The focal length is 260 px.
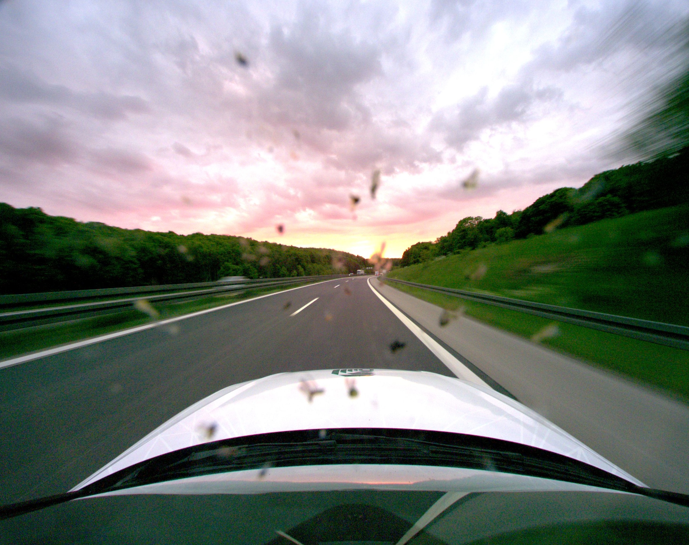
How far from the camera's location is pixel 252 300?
1512 centimetres

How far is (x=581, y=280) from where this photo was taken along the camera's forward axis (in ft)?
28.7

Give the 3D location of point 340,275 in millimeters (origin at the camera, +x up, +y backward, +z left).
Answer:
(-1185, -79135, 2593)

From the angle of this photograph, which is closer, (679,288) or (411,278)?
(679,288)

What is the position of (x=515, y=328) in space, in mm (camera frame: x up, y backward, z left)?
(-1390, -6355, -4092)

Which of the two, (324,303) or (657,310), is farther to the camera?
(324,303)

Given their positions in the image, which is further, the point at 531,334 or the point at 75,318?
the point at 75,318

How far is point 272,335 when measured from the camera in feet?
20.9

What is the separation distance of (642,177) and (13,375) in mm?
15082

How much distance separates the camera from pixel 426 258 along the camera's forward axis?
34.5 metres

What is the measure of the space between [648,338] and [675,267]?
5.94m

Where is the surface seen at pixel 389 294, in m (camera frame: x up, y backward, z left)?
(-1.63, -18.38, -2.88)

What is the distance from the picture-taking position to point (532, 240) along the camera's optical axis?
1824 cm

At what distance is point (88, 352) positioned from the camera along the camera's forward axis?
16.7 feet

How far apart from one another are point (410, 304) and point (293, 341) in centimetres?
755

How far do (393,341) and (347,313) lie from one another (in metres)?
4.21

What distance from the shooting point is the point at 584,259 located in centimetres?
961

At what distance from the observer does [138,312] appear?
955cm

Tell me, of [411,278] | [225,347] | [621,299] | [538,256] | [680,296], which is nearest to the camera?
[225,347]

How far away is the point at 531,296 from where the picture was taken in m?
9.66

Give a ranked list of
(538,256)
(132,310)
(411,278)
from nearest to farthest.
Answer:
(132,310)
(538,256)
(411,278)

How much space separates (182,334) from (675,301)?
12111mm

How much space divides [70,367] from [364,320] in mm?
6465
